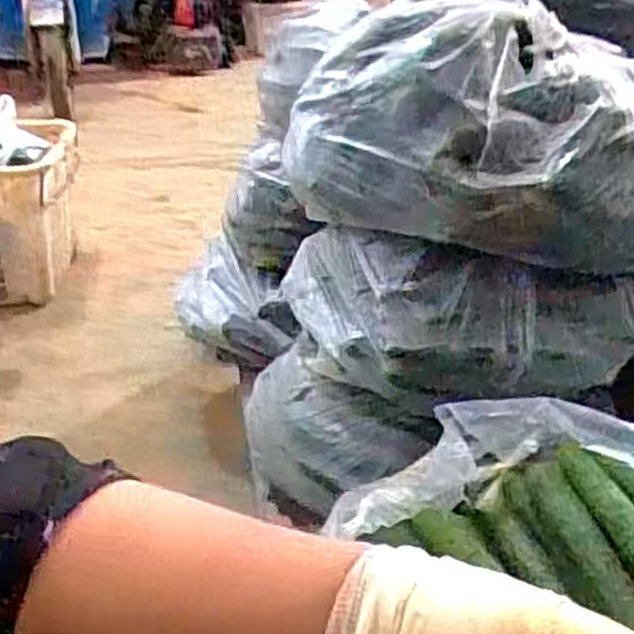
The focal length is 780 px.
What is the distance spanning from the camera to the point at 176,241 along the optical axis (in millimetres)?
2139

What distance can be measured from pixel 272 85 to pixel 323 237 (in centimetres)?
36.4

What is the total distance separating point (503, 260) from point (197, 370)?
83.4cm

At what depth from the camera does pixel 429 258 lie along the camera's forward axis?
88.4cm

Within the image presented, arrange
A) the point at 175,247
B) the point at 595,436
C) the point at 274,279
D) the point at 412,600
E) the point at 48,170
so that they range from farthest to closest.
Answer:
the point at 175,247
the point at 48,170
the point at 274,279
the point at 595,436
the point at 412,600

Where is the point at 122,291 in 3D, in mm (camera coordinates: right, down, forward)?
(-504, -66, 2033)

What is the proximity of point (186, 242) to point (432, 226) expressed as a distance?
52.48 inches

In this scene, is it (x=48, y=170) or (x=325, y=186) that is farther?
(x=48, y=170)

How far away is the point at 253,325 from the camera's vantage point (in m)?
1.284

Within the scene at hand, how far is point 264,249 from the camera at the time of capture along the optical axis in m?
1.298

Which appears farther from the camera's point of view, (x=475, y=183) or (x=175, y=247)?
(x=175, y=247)

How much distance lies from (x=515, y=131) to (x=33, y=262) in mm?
1309

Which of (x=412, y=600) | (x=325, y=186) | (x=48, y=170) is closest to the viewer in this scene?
(x=412, y=600)

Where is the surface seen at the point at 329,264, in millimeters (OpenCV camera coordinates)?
(16, -66, 991)

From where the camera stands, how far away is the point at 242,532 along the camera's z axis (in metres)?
0.298

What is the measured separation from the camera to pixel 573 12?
3.278ft

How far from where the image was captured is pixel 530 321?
0.882 metres

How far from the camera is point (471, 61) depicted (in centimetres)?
85.4

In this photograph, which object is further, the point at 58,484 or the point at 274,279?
the point at 274,279

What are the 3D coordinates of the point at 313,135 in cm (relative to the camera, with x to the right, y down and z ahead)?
(-0.4, -22.3, 95.9)

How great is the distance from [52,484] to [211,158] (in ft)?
8.839

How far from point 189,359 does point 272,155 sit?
0.526 metres

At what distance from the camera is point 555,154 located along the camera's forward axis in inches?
32.51
